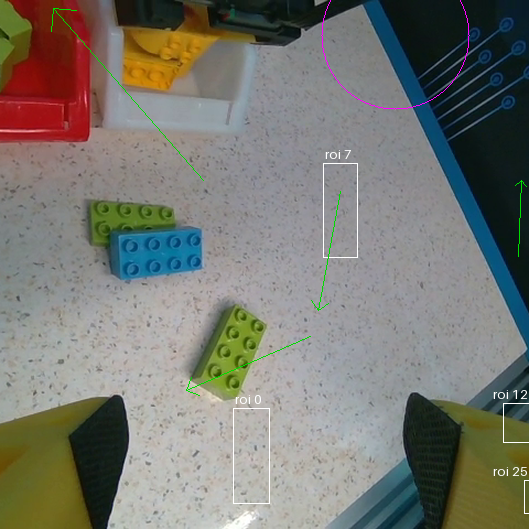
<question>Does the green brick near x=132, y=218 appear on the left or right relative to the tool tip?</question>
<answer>left</answer>
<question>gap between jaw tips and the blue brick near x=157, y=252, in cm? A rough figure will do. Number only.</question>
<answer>23</answer>
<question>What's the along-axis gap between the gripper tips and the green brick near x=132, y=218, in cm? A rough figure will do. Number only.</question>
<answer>23</answer>
